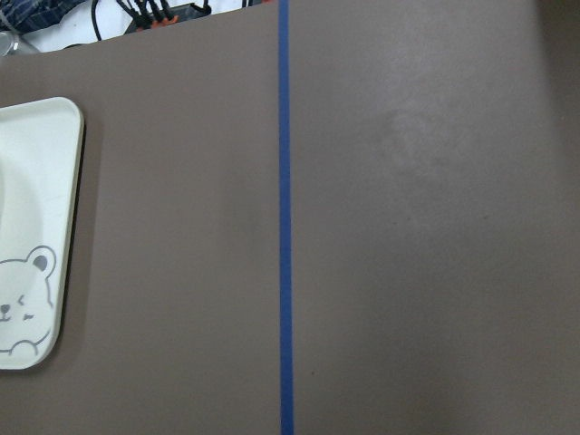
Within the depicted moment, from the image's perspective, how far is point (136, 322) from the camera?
36.6cm

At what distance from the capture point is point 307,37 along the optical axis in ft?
1.298

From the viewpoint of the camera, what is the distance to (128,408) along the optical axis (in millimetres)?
348

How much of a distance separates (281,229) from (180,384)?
15.1 cm

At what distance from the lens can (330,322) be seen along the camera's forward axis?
325 mm

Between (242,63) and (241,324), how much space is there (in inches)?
9.66

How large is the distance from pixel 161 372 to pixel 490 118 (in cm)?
33.9

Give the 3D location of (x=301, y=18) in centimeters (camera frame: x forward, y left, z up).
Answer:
(40.3, -1.0, 19.0)

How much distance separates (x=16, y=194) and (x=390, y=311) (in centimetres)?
39.0

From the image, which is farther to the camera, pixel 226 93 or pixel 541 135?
pixel 226 93

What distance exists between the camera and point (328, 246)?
1.116 ft

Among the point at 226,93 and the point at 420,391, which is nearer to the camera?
the point at 420,391

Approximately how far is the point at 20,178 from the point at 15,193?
1.7 centimetres

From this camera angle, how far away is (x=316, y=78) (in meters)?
0.382

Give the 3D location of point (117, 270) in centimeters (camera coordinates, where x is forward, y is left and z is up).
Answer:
(38.3, 15.9, -5.0)

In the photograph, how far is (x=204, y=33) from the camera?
428 millimetres

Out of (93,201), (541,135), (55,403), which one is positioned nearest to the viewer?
(541,135)

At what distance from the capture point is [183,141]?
0.401 metres

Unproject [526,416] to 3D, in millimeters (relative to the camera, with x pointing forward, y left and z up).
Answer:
(278, -157, -134)

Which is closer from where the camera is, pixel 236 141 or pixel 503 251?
pixel 503 251

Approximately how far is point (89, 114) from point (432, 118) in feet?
1.122

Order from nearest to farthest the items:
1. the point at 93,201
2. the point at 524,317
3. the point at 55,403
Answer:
the point at 524,317 → the point at 55,403 → the point at 93,201

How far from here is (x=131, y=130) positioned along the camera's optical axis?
42.0 cm
